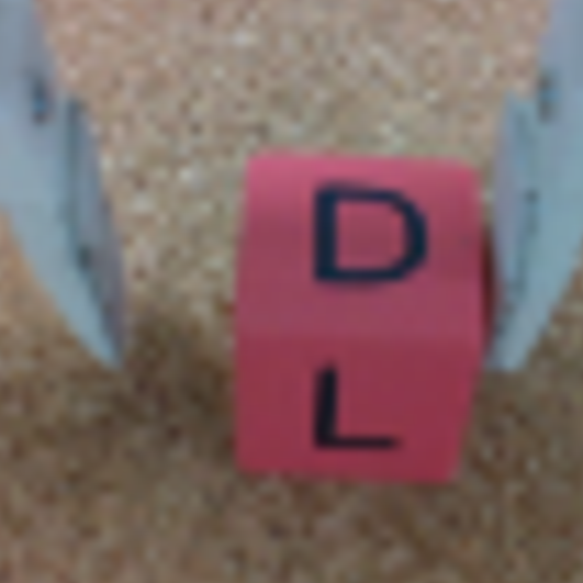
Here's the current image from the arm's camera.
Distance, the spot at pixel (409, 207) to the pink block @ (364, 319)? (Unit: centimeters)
The distance is about 2.0 cm.

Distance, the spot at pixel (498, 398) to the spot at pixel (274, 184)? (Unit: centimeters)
The distance is about 5.3 cm.

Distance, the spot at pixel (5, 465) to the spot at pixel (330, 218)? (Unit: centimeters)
The distance is about 6.3 cm.

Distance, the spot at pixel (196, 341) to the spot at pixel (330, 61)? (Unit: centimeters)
The distance is about 7.7 cm.

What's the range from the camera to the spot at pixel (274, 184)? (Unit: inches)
The camera is 6.6 in from the spot at pixel (274, 184).

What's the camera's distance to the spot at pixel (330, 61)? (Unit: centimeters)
It's 24.3 cm away.

